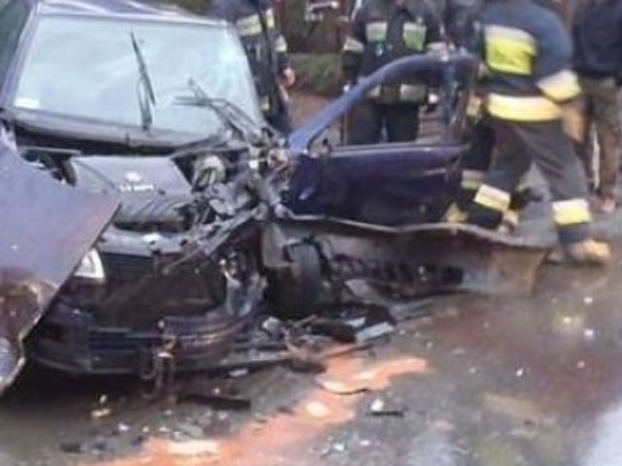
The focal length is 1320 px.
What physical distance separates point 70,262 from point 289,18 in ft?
33.5

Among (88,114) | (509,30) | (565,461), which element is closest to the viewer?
(565,461)

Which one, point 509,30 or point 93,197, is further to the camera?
point 509,30

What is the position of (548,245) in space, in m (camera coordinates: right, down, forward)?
(1.43, 0.08, 8.24)

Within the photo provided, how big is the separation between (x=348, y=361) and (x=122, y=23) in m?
2.26

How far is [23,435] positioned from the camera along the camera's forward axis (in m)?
5.43

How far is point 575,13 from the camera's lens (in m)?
9.91

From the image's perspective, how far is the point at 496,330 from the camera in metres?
7.26

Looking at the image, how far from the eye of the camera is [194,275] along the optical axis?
18.8ft

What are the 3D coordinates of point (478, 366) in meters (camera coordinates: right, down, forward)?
(0.82, 0.65, 6.65)

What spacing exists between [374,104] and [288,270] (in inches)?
91.7

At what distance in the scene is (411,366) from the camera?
21.7 ft

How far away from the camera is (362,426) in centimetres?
575

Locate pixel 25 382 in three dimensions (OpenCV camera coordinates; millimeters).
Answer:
(-1317, 692, 6034)

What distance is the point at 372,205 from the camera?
739cm

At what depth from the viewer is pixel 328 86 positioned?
46.8ft

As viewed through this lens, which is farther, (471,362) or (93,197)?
(471,362)

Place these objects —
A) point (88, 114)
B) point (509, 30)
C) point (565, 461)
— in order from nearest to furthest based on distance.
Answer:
point (565, 461)
point (88, 114)
point (509, 30)

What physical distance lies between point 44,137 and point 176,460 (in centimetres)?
199

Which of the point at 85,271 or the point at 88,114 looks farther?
the point at 88,114

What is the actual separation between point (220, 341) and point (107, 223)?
0.80 m

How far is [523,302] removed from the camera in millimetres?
7822

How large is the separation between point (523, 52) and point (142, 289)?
3507mm
